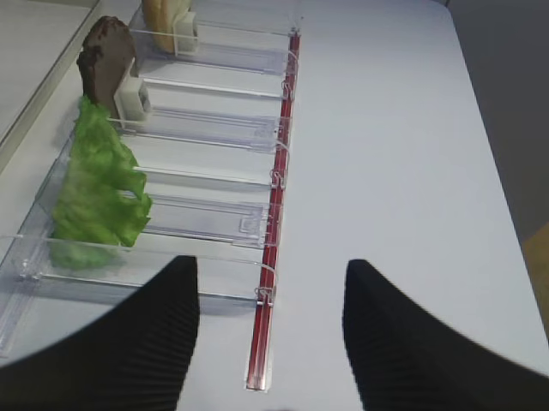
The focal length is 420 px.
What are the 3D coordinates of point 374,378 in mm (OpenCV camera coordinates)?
(21, 41, 92)

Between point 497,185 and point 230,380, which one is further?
point 497,185

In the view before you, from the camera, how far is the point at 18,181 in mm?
344

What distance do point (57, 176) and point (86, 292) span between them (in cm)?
10.8

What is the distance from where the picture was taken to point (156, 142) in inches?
15.02

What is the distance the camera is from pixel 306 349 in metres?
0.279

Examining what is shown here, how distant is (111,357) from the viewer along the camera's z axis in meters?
0.067

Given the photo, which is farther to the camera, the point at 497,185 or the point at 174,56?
the point at 174,56

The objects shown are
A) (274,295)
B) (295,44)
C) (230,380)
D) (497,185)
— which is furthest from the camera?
(295,44)

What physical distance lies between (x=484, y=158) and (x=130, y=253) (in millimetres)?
327

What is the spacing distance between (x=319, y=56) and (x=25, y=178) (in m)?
0.321

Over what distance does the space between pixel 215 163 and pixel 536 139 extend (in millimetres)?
531

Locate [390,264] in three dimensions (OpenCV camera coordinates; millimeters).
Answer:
(88, 55, 324)

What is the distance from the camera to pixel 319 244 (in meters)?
0.329

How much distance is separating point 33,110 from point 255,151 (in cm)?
20.9

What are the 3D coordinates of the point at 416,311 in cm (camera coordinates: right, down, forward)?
(2.9, 2.5, 8.8)

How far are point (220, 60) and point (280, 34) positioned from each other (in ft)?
0.285

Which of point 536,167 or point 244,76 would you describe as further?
point 536,167

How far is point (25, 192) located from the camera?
338 millimetres

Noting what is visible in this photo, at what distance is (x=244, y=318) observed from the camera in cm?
28.9

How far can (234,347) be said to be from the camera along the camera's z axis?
0.277 meters

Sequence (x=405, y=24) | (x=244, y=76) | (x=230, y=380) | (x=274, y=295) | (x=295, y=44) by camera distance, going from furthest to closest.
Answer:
1. (x=405, y=24)
2. (x=295, y=44)
3. (x=244, y=76)
4. (x=274, y=295)
5. (x=230, y=380)

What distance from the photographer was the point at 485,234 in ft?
1.139
